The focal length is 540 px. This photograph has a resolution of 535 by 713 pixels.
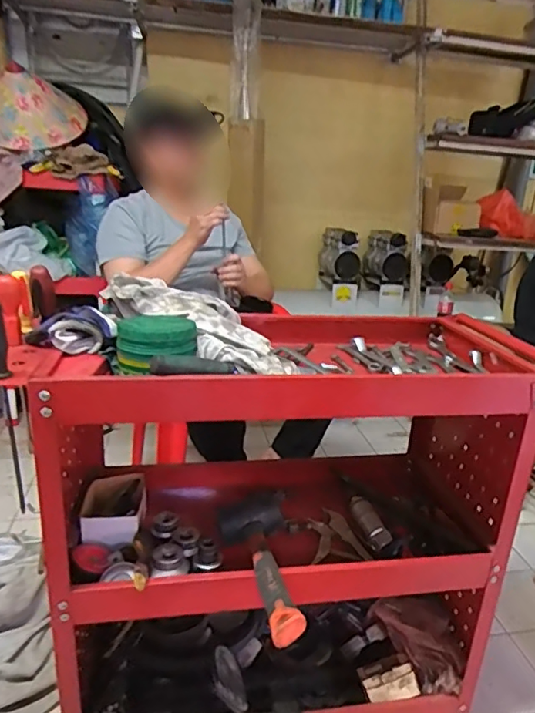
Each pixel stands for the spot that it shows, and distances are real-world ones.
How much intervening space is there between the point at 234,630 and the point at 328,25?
215.7 cm

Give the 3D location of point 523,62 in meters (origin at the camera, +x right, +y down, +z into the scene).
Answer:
(1.102, -1.254, 2.385)

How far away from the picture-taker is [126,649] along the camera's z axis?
3.121ft

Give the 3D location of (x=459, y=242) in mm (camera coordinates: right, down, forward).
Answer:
(768, -451, 2182)

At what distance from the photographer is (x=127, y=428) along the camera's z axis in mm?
2071

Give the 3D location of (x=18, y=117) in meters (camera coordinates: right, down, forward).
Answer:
(-0.777, -0.743, 1.823)

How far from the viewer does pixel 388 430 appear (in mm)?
2159

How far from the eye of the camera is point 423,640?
0.89 m

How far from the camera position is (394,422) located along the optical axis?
2.18 meters

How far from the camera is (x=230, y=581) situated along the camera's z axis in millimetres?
751

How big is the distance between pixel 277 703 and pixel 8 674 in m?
0.52

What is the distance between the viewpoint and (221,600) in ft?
2.46

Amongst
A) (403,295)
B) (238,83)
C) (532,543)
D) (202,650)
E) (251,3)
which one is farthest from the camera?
(403,295)

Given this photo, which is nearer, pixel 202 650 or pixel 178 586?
pixel 178 586

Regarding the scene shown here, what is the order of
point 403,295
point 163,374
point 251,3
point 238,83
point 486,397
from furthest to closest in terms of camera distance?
point 403,295 > point 238,83 > point 251,3 > point 486,397 > point 163,374

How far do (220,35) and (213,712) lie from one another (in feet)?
7.29

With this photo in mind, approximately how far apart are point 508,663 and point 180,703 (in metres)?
0.70

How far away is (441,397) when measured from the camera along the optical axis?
2.376 ft

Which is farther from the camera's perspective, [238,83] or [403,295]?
[403,295]

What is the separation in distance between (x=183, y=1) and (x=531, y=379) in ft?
6.28

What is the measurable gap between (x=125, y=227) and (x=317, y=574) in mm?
1108

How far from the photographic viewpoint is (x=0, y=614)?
1082 mm

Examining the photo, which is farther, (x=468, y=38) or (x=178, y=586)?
(x=468, y=38)
